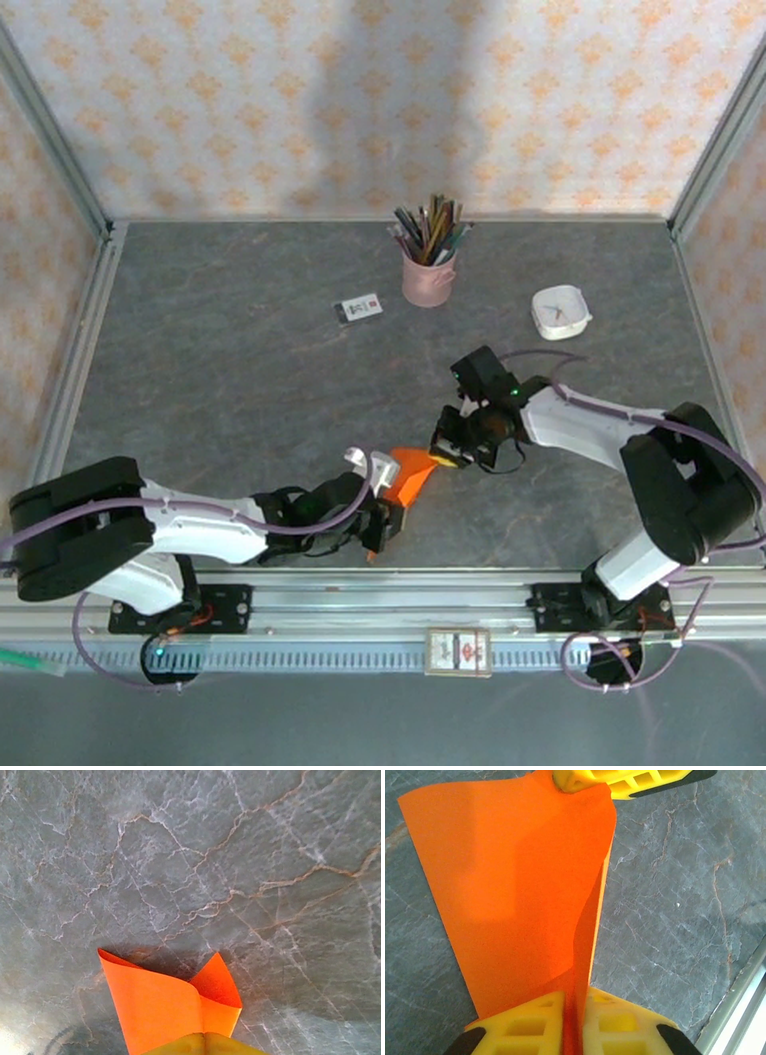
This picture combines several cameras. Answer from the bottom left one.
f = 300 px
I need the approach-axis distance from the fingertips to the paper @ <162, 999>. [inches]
1.2 inches
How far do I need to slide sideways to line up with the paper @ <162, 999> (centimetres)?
1.9 centimetres left
